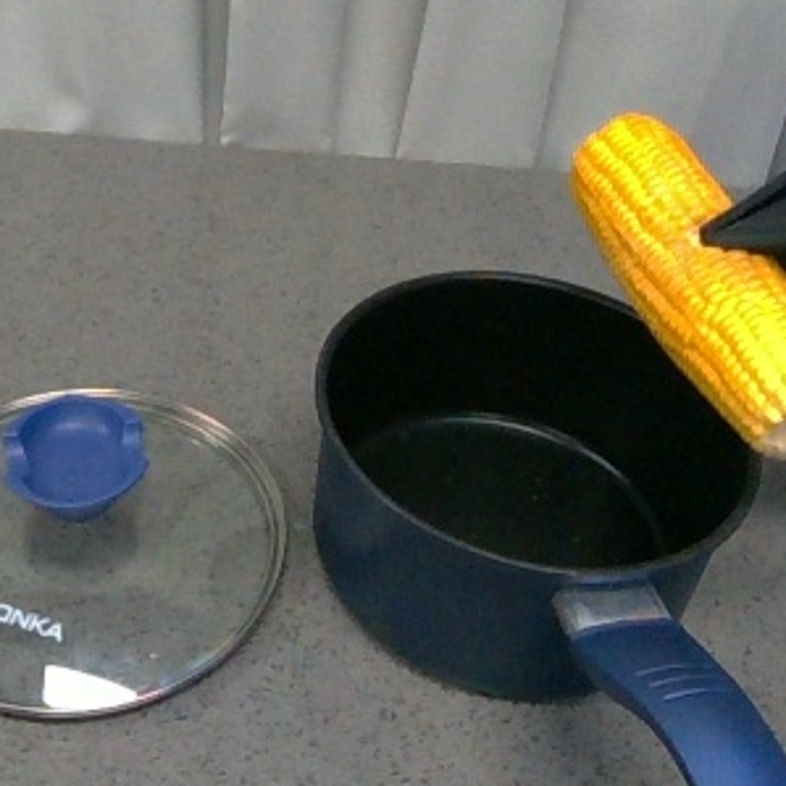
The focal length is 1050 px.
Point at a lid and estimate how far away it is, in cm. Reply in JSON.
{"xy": [114, 534], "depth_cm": 44.1}
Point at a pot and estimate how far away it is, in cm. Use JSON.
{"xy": [529, 487], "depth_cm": 47.3}
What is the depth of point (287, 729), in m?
0.373
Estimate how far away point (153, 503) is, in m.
0.457
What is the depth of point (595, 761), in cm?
37.0
